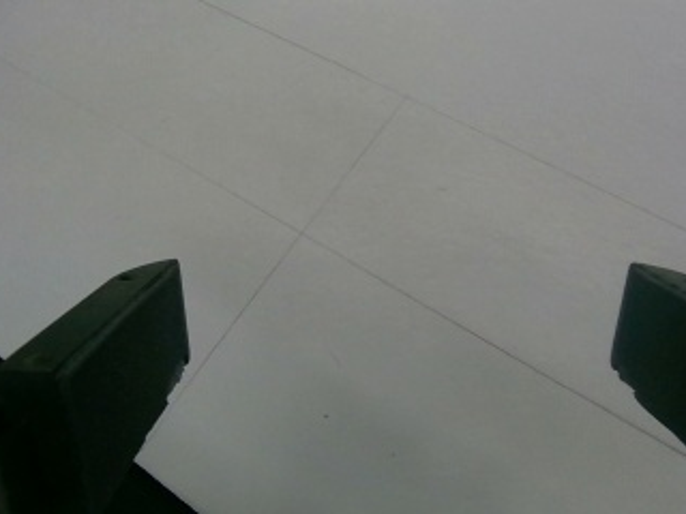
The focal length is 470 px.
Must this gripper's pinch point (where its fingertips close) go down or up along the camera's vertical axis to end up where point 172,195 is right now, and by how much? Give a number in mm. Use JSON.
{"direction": "up", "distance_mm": 35}

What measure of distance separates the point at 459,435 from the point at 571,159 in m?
0.140

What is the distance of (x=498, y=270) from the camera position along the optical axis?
0.649 feet

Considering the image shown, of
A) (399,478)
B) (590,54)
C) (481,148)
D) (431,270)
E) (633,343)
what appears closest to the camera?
(633,343)

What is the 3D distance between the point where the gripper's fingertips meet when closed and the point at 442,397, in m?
0.085

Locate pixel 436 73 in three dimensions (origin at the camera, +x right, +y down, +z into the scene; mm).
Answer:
(49, -96, 243)

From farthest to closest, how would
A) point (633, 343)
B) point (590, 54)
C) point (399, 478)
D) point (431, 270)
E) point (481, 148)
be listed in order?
point (590, 54) → point (481, 148) → point (431, 270) → point (399, 478) → point (633, 343)

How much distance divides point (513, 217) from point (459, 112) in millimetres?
63

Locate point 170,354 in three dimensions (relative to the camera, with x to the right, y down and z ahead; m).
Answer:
(-0.031, 0.018, 0.085)

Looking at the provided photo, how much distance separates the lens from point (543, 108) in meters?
0.233

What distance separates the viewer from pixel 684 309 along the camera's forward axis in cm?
7.8

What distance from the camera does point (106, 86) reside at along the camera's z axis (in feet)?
0.800

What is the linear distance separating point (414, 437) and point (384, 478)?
1.8 cm

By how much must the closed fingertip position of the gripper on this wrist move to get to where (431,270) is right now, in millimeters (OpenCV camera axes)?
(26, 0, 87)

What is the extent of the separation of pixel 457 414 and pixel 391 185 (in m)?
0.104

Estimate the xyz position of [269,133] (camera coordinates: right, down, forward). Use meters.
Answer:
(-0.036, -0.061, 0.230)

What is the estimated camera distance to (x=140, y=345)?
0.075 m

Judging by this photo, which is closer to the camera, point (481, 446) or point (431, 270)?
point (481, 446)

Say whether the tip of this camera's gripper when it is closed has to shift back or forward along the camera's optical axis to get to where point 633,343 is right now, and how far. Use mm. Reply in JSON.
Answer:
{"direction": "back", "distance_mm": 22}

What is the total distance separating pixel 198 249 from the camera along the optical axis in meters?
0.206

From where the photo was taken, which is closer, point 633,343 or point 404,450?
point 633,343

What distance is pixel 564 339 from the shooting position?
0.609 ft

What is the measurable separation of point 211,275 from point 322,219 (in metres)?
0.054

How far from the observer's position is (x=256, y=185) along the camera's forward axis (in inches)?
8.58

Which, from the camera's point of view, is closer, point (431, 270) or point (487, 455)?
point (487, 455)

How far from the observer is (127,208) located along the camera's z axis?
0.215 m

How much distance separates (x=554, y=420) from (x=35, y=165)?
0.255 m
